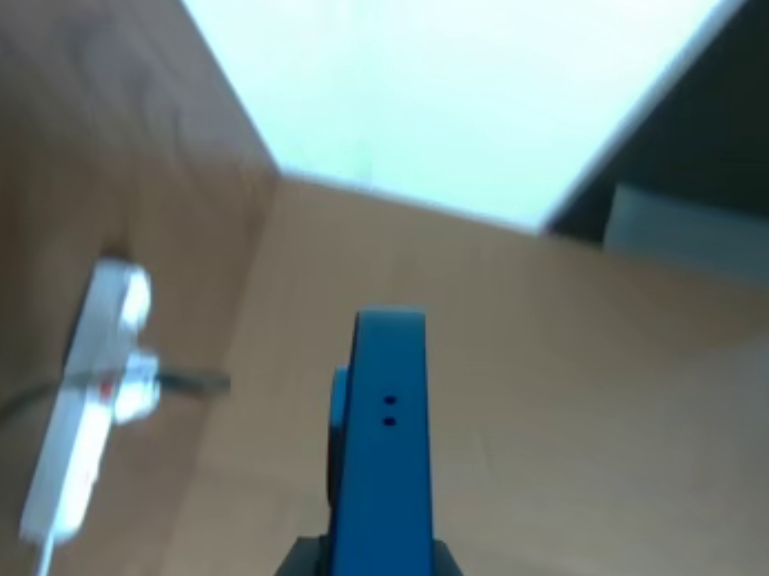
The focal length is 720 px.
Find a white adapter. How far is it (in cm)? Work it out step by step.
Pixel: (109, 397)
Endpoints: (66, 540), (143, 269)
Apparent size = sqrt((143 - 66)^2 + (540 - 269)^2) = 282 px
True size ≈ 21.4 cm
Depth = focal length * true size / apparent size = 720 * 21.4 / 282 = 54.6 cm
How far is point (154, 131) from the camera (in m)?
0.57
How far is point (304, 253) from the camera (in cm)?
97.3
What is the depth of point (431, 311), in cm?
94.8
